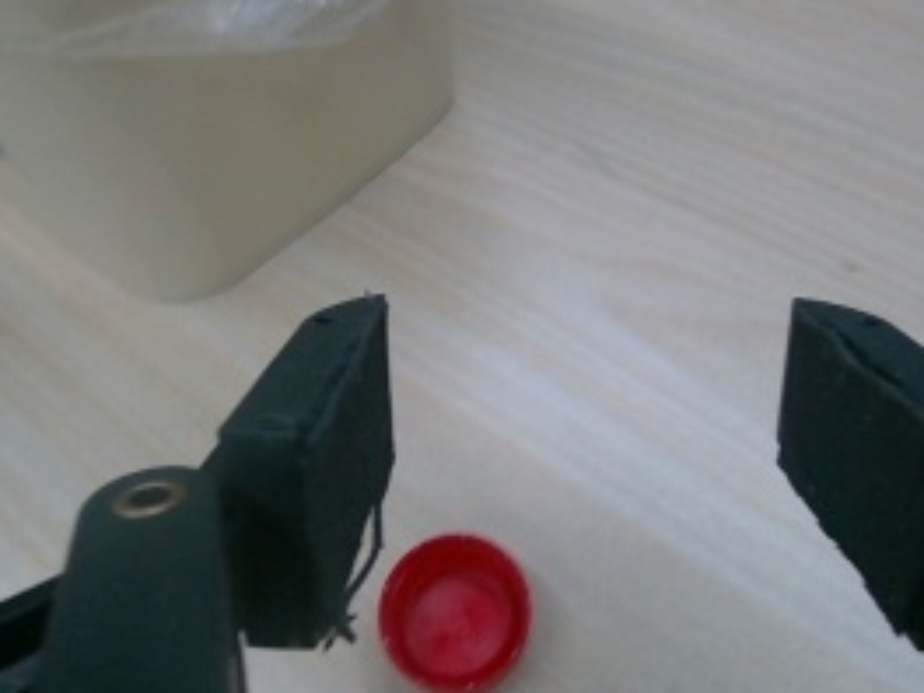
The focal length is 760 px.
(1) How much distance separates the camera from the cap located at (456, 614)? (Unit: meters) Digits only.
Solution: 0.169
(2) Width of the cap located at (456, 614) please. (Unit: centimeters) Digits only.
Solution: 3.2
